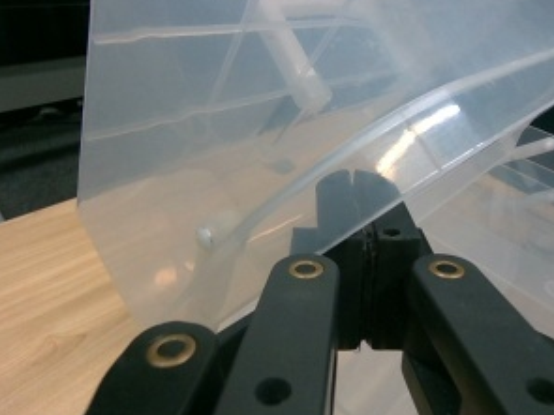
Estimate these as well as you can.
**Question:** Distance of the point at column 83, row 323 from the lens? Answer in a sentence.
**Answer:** It's roughly 0.349 meters from the lens.

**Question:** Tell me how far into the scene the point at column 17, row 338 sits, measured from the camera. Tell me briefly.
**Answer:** Somewhere near 0.336 meters.

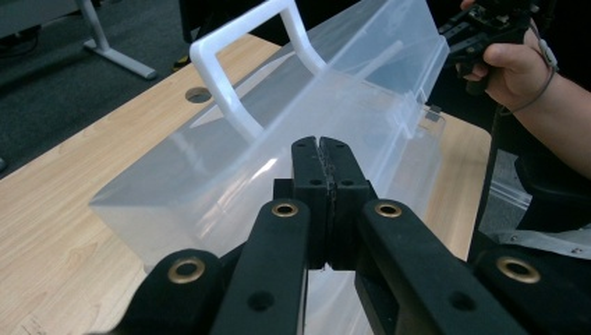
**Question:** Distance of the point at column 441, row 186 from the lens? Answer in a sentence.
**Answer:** It's roughly 0.484 meters from the lens.

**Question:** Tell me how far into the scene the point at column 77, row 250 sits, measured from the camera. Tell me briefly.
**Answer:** Somewhere near 0.366 meters.

